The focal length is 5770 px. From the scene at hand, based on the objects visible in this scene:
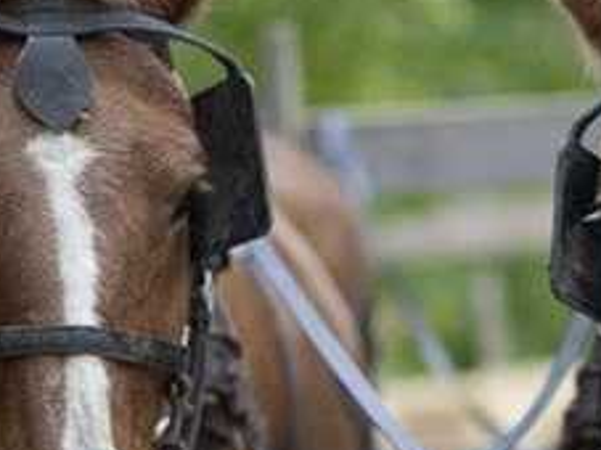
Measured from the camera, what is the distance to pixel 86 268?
8.35 meters

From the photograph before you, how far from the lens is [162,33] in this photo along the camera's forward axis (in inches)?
359

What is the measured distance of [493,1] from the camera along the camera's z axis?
33470mm

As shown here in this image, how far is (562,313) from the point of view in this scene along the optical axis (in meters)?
33.7

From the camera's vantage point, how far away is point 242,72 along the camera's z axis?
9189 millimetres

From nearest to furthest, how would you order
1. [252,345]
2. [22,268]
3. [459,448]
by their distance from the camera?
[22,268] < [252,345] < [459,448]

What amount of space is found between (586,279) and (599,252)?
4 centimetres

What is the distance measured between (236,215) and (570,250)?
29.0 inches

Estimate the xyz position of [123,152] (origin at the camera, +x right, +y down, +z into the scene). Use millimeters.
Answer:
(-264, -108, 8606)

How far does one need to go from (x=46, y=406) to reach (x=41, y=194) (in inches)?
13.7

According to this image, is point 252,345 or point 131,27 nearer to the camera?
point 131,27

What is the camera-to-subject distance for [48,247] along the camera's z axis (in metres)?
8.35

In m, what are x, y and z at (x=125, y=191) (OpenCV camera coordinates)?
(-0.26, -0.05, 8.54)

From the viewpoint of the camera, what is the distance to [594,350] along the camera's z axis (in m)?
10.4

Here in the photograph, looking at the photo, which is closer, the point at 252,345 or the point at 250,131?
the point at 250,131

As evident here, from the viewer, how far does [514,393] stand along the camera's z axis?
19.2 meters

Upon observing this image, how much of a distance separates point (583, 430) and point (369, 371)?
4.37 m

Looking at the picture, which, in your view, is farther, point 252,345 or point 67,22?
point 252,345

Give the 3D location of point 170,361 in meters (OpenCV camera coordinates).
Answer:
(-0.19, 0.20, 8.59)

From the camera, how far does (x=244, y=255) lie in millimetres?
11883

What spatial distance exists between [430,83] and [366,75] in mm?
2813

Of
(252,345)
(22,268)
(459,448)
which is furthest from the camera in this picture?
(459,448)

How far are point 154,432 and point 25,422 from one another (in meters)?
0.41
